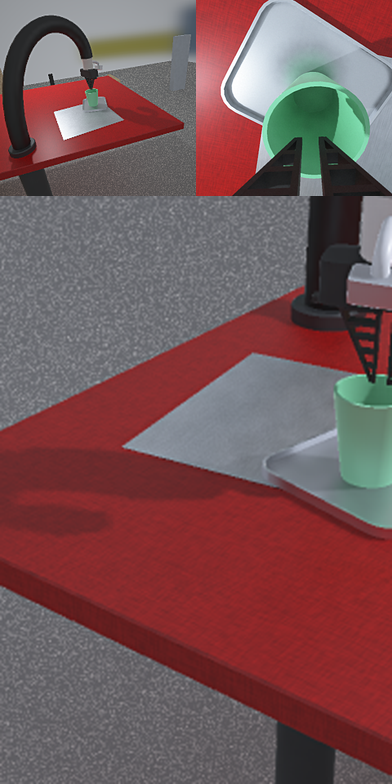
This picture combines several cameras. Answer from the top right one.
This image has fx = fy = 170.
Is the cup at (316, 120) less than 5cm away from the gripper tips or not? Format: JSON
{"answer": false}

